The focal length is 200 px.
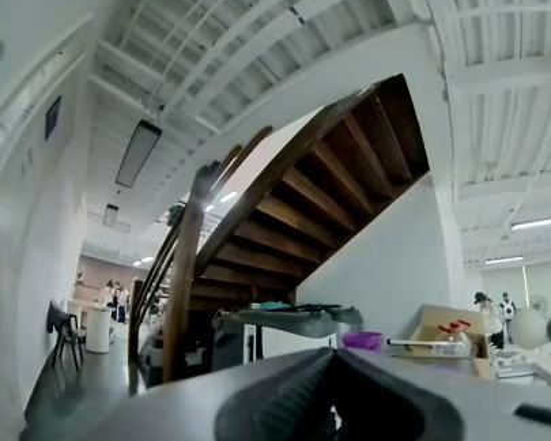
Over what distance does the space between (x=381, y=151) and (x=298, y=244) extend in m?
1.165

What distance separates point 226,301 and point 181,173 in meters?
1.508

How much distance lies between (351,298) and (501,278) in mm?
5828

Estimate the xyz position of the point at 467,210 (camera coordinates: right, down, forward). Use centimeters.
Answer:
(297.2, -26.0, 234.7)

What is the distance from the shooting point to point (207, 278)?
1785 millimetres

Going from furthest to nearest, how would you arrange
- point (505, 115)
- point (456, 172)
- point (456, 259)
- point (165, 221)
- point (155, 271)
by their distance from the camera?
1. point (165, 221)
2. point (155, 271)
3. point (456, 259)
4. point (456, 172)
5. point (505, 115)

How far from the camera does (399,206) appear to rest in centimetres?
189.4

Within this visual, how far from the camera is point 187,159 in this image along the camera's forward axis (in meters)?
2.330

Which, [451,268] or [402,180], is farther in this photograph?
[402,180]

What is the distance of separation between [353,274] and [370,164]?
1155 millimetres

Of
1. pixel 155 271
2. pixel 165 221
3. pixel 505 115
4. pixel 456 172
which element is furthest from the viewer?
pixel 165 221

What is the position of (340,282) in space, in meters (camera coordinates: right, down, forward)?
(0.687, 0.671, 2.067)

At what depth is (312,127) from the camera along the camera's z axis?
1.277m

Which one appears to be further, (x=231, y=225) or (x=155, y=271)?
(x=155, y=271)

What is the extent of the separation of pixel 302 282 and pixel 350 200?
1.171 metres

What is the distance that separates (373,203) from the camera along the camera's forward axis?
199.9 cm

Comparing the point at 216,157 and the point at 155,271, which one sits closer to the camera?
the point at 216,157

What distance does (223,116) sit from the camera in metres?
1.749

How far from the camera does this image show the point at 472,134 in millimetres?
1265

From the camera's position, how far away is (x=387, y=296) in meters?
1.696

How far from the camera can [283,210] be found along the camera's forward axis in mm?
1649

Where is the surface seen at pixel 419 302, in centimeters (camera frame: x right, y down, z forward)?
(129.6, 75.5, 147.1)

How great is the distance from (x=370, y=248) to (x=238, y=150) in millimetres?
1570
